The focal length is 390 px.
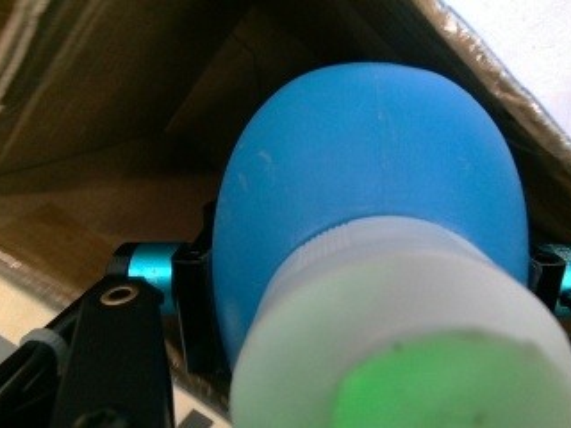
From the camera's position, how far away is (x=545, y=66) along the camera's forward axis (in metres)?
0.218

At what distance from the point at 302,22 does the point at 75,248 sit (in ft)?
0.547

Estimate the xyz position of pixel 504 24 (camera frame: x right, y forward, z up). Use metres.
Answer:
(0.126, 0.213, 0.110)

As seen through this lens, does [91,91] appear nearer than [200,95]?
Yes

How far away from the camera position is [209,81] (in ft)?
0.752

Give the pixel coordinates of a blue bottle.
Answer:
(366, 179)

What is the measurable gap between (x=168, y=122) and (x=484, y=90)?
0.189 m

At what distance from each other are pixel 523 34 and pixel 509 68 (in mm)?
20

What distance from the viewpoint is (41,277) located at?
0.288ft

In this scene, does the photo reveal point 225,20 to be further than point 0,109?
Yes

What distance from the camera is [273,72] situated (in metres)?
0.227

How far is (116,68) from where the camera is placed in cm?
11.8

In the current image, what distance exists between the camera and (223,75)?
22.8 cm

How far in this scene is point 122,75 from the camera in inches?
4.94

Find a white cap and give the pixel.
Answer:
(402, 348)

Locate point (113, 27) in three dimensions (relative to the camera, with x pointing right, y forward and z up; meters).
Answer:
(-0.043, 0.100, 0.047)

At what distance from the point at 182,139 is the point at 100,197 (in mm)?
116

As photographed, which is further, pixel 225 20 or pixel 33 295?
pixel 225 20

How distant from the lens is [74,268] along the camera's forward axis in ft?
0.299
